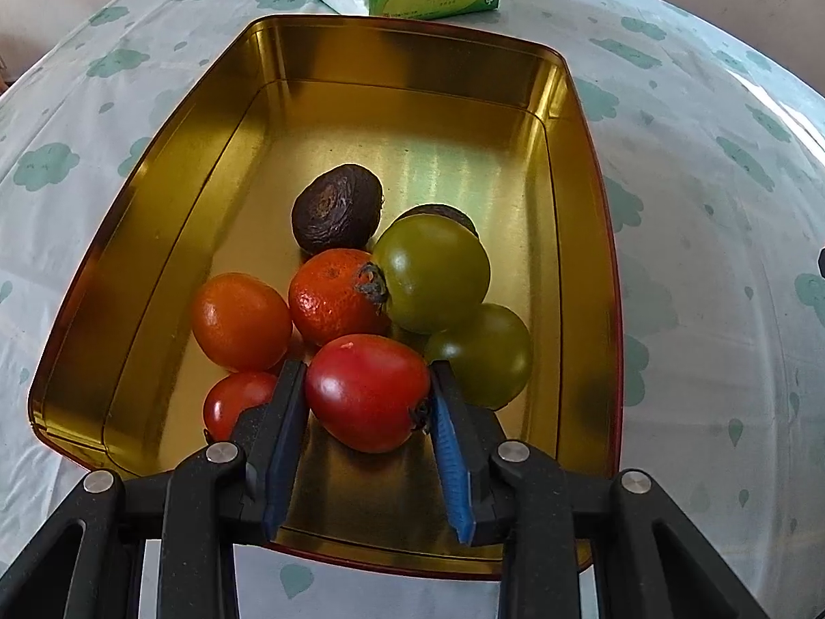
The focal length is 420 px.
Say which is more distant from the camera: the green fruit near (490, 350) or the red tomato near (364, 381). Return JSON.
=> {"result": "green fruit"}
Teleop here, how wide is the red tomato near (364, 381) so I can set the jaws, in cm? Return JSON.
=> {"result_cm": 2.9}
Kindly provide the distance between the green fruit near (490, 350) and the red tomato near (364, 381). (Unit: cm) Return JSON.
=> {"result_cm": 4.4}
